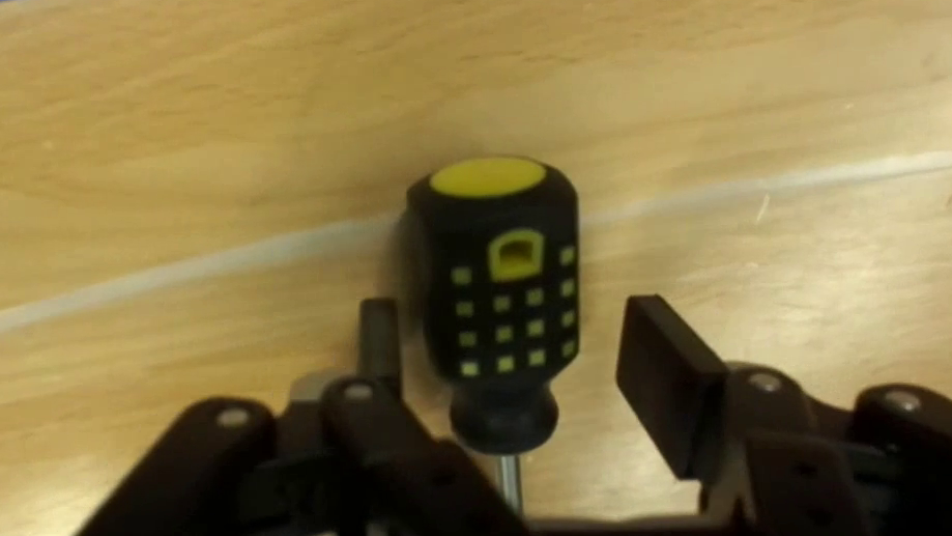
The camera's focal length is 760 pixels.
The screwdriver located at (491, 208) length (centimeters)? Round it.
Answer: It's 7 cm long.
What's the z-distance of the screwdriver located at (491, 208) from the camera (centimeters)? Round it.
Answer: 16 cm, roughly.
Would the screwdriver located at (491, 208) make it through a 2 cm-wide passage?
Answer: no
